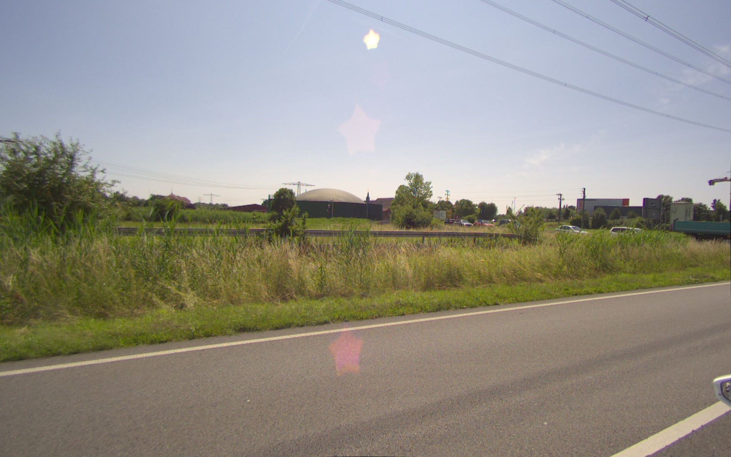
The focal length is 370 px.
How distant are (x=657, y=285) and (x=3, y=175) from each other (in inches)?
781

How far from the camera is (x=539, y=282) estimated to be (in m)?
9.58

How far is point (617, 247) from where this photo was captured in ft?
52.8

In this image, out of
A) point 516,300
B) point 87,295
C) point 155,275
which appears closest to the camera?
point 87,295

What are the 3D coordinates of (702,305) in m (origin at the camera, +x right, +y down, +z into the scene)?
(7.07, 1.52, 7.93)

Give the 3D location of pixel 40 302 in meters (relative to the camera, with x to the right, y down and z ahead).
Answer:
(-5.21, 1.08, 5.95)

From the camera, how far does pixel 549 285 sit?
9566mm

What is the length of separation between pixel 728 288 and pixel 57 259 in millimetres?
16166

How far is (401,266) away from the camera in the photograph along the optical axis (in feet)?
32.7

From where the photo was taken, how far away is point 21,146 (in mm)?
12059

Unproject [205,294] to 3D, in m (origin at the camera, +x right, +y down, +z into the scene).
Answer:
(-3.13, 1.16, 7.21)

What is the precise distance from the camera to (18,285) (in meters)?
6.14

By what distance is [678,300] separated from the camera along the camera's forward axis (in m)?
8.47

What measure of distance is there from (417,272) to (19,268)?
7892 millimetres

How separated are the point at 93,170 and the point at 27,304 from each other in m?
9.54

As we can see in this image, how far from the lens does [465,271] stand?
10.7 m

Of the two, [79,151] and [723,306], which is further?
[79,151]

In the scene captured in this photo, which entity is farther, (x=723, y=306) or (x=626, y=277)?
(x=626, y=277)

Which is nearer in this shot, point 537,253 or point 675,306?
point 675,306

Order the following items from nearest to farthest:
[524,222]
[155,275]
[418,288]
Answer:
[155,275] < [418,288] < [524,222]

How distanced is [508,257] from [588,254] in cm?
523

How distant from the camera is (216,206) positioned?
7702 cm

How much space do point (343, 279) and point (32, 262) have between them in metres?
5.54
